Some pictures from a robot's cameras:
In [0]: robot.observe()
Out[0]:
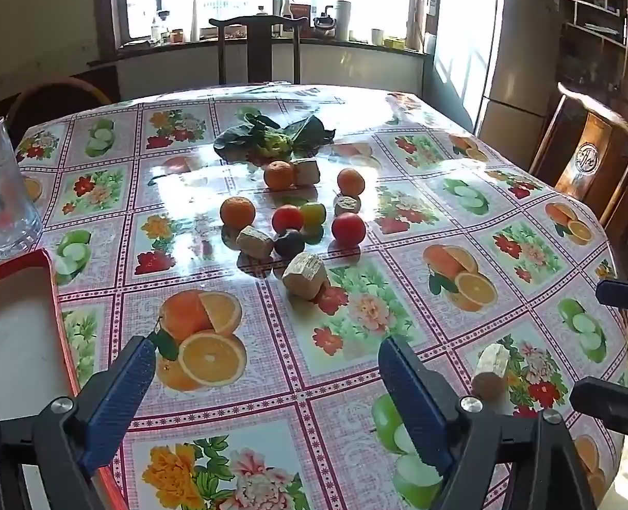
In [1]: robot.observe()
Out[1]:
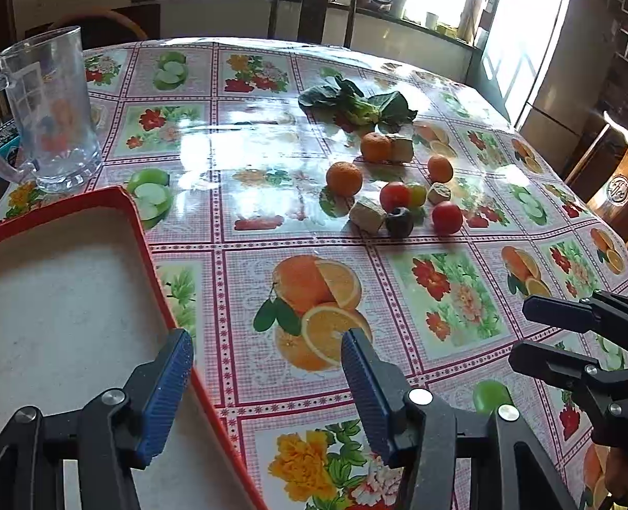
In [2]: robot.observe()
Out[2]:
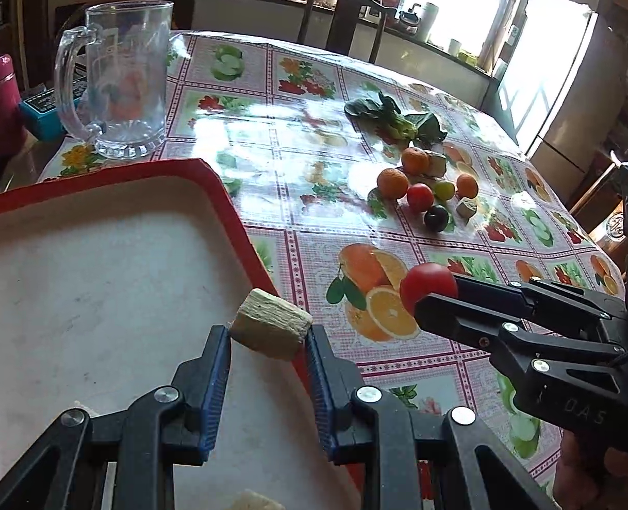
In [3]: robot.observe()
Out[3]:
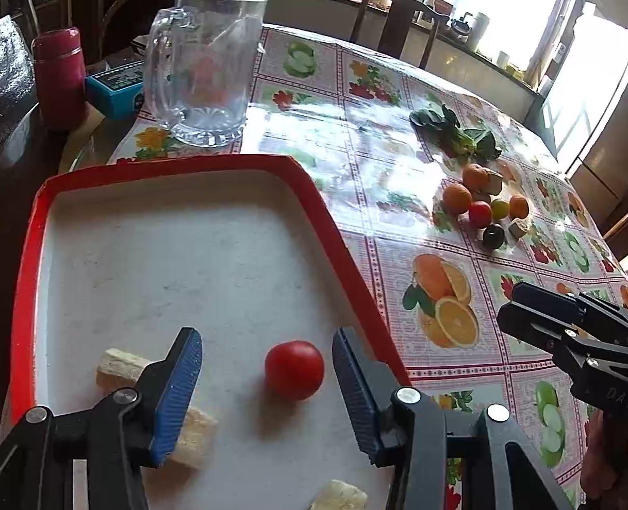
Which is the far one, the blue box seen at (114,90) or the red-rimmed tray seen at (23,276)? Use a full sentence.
As for the blue box seen at (114,90) and the red-rimmed tray seen at (23,276), the farther away is the blue box.
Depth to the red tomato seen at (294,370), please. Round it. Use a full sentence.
The red tomato seen at (294,370) is at a depth of 15 centimetres.
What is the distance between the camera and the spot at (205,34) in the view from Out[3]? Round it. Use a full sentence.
The distance from the camera to the spot at (205,34) in the view from Out[3] is 20 centimetres.
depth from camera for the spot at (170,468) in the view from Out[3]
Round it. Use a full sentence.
The depth of the spot at (170,468) in the view from Out[3] is 12 centimetres.
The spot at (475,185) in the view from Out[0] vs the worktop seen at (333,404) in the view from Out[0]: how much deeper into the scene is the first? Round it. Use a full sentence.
The difference in camera distance, the spot at (475,185) in the view from Out[0] minus the worktop seen at (333,404) in the view from Out[0], is 23 centimetres.
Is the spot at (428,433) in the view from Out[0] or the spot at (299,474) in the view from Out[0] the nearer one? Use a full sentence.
Between the spot at (428,433) in the view from Out[0] and the spot at (299,474) in the view from Out[0], the lens is nearest to the spot at (428,433) in the view from Out[0].
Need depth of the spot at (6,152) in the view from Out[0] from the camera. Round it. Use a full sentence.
The spot at (6,152) in the view from Out[0] appears at a camera distance of 20 centimetres.
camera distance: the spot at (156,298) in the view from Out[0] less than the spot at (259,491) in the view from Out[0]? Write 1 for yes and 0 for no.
0
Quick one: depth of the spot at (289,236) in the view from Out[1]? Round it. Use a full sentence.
The distance from the camera to the spot at (289,236) in the view from Out[1] is 25 centimetres.
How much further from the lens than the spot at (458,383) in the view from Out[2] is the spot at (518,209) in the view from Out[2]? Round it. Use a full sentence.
Relative to the camera, the spot at (518,209) in the view from Out[2] is deeper than the spot at (458,383) in the view from Out[2] by 24 centimetres.
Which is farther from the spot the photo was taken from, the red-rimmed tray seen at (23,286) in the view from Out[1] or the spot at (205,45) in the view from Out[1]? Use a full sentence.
In terms of distance to the camera, between the red-rimmed tray seen at (23,286) in the view from Out[1] and the spot at (205,45) in the view from Out[1] the larger belongs to the spot at (205,45) in the view from Out[1].
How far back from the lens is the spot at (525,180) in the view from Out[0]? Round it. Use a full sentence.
The spot at (525,180) in the view from Out[0] has a depth from the camera of 44 centimetres.
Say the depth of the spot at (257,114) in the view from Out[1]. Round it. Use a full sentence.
The depth of the spot at (257,114) in the view from Out[1] is 37 centimetres.
